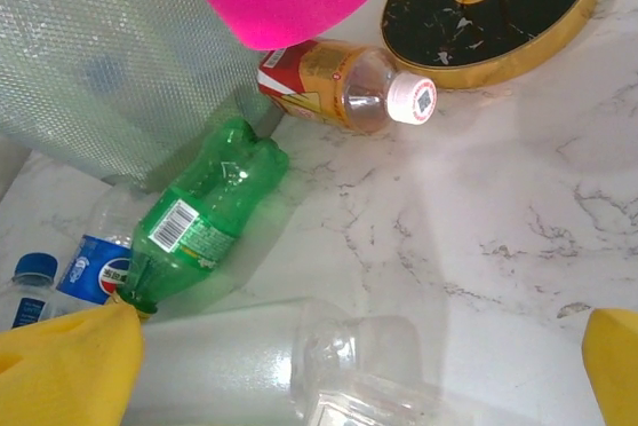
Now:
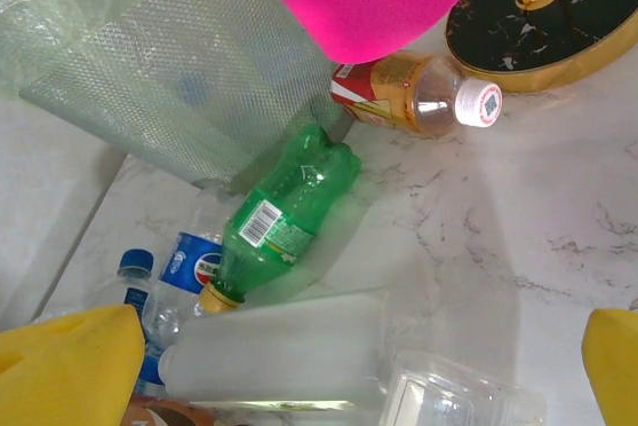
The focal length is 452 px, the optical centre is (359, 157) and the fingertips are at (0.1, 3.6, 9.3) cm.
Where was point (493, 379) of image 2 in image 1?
[418, 397]
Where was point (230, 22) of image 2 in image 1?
out of view
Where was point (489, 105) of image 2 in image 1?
[423, 101]
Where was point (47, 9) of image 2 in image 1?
out of view
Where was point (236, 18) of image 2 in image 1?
out of view
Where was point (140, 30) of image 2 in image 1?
[24, 1]
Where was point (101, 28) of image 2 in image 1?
out of view
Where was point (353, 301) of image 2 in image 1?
[272, 314]
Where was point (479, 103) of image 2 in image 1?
[412, 99]
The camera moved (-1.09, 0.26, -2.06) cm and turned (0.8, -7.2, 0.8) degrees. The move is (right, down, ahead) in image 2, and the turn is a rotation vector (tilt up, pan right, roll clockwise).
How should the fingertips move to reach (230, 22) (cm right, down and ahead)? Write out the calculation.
Match in image 1: out of view, so can't triangulate
Estimated depth ≈ 30.9 cm
Right of the camera = (x - centre x) × depth / focal length = (230 - 359) × 30.9 / 452 = -8.8 cm
Down from the camera = (y - centre y) × depth / focal length = (22 - 157) × 30.9 / 452 = -9.2 cm
Offset = (right, down, depth) - fingertips = (-8.8, -9.2, 30.9) - (0.1, 3.6, 9.3) = (-8.9, -12.8, 21.6) cm
Would closing now pinch that exact spot? no
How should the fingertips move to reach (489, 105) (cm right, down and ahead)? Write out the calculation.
Match in image 1: (423, 101)
Lens distortion: small
With the camera's turn undone = (423, 101) rotated by (-0.8, 7.2, -0.8) degrees = (481, 105)
Disparity in x = 481 - 489 = -8 px, too small to triangulate
Estimated depth ≈ 29.0 cm
Right of the camera = (x - centre x) × depth / focal length = (489 - 359) × 29.0 / 452 = 8.3 cm
Down from the camera = (y - centre y) × depth / focal length = (105 - 157) × 29.0 / 452 = -3.3 cm
Offset = (right, down, depth) - fingertips = (8.3, -3.3, 29.0) - (0.1, 3.6, 9.3) = (8.2, -6.9, 19.7) cm
Would closing now pinch that exact spot? no
